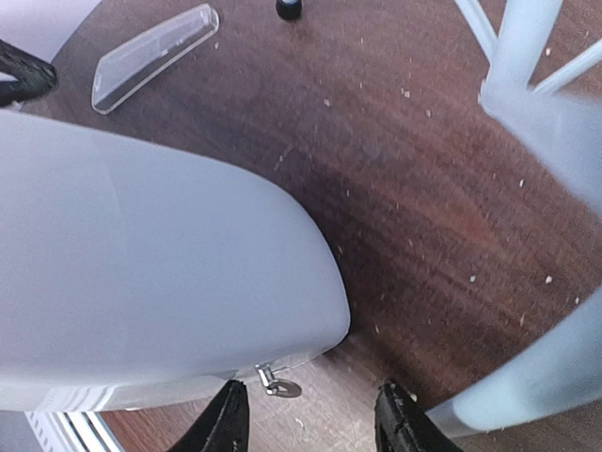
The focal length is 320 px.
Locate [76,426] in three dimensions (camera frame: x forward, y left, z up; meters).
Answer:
(0.187, 0.198, -0.174)

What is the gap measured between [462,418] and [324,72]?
0.197 m

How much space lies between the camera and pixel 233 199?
102 mm

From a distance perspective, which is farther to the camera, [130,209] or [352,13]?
[352,13]

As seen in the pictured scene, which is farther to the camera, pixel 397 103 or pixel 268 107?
pixel 268 107

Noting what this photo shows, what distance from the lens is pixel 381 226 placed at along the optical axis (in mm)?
160

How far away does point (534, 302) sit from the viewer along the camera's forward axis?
12.8 centimetres

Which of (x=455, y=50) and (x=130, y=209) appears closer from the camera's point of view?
(x=130, y=209)

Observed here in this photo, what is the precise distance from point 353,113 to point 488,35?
90 mm

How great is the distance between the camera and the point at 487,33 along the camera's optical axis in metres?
0.110

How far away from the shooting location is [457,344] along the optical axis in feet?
0.446

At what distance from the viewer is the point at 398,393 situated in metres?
0.078

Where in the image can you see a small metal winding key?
[279, 384]

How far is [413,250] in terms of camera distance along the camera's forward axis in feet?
0.501

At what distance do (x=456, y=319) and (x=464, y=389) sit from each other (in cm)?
3.6

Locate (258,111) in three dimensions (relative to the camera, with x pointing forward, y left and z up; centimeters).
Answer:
(19.9, 3.1, 7.3)

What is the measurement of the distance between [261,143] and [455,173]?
0.376 feet

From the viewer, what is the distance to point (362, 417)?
14.0cm
